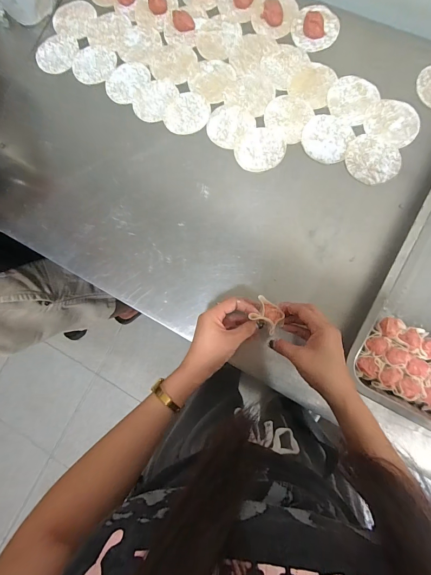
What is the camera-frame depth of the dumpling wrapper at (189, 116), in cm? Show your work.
Edge pixels: (164, 113), (210, 113)
True size across the view ≈ 8.1 cm
Size in pixels = 210 - 164 = 46 px
Focal length ≈ 310 px
Distance from the camera = focal length · true size / size in pixels = 310 · 8.1 / 46 = 54.6 cm
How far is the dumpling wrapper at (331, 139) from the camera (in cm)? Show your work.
Edge pixels: (303, 128), (346, 149)
True size across the view ≈ 7.7 cm
Size in pixels = √((346 - 303)² + (149 - 128)²) = 48 px
Distance from the camera = focal length · true size / size in pixels = 310 · 7.7 / 48 = 49.7 cm
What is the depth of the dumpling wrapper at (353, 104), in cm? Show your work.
Edge pixels: (365, 79), (338, 118)
True size across the view ≈ 7.6 cm
Size in pixels = √((365 - 338)² + (118 - 79)²) = 47 px
Distance from the camera = focal length · true size / size in pixels = 310 · 7.6 / 47 = 50.1 cm
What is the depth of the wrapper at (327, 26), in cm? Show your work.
Edge pixels: (290, 30), (340, 30)
True size across the view ≈ 8.1 cm
Size in pixels = 340 - 290 = 50 px
Distance from the camera = focal length · true size / size in pixels = 310 · 8.1 / 50 = 50.2 cm
